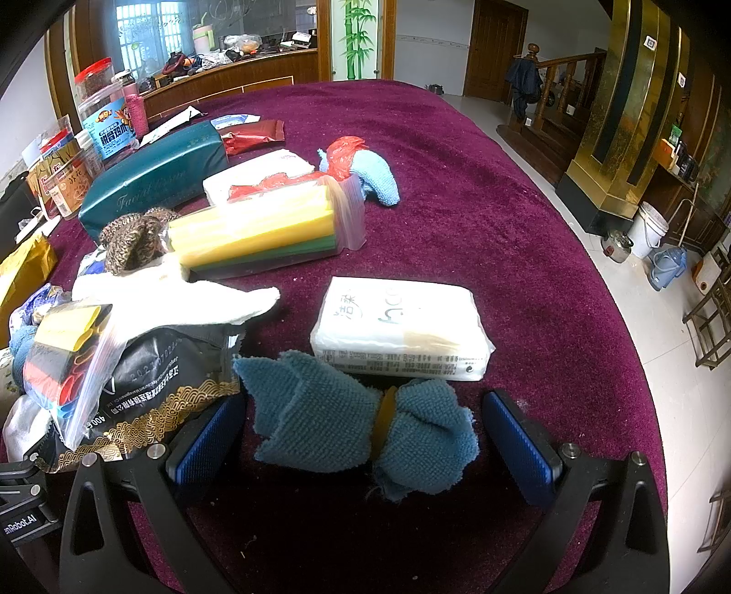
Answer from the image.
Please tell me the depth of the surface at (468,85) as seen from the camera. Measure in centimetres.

Maybe 307.6cm.

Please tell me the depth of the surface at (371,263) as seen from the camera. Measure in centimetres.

Maybe 15.6cm.

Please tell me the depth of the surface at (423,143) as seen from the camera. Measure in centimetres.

Maybe 25.8cm.

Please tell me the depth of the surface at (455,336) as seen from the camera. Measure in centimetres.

Maybe 10.0cm.

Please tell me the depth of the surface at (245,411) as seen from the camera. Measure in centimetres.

Maybe 10.4cm.

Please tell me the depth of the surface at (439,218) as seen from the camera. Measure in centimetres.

Maybe 18.2cm.

